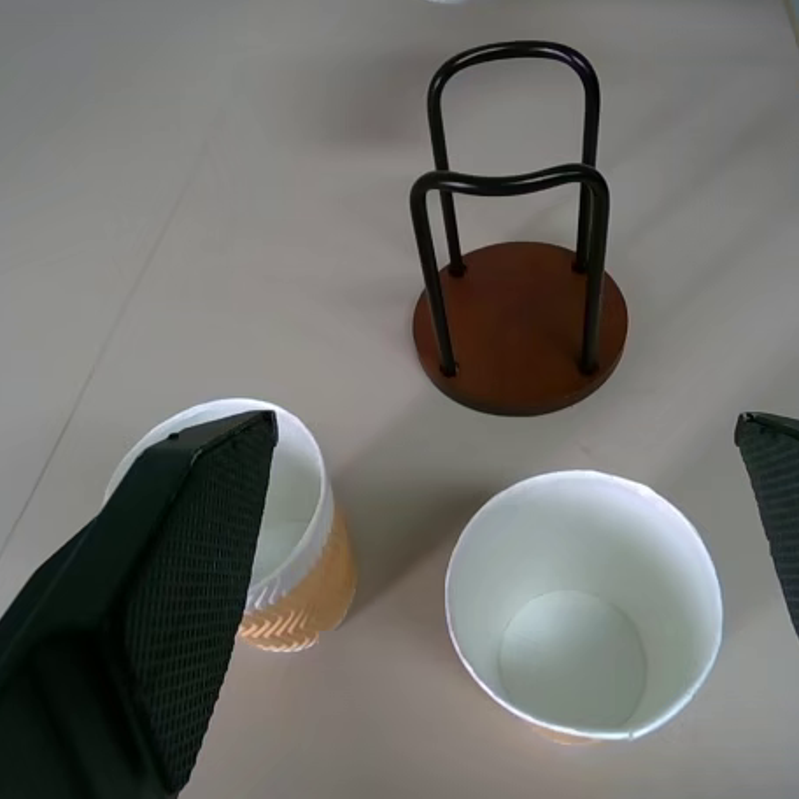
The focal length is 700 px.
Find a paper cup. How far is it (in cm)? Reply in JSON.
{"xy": [584, 601], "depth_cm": 26.3}
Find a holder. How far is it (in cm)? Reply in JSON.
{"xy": [510, 360], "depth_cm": 32.8}
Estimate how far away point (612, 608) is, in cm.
26.0
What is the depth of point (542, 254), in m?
0.36
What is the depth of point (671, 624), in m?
0.22
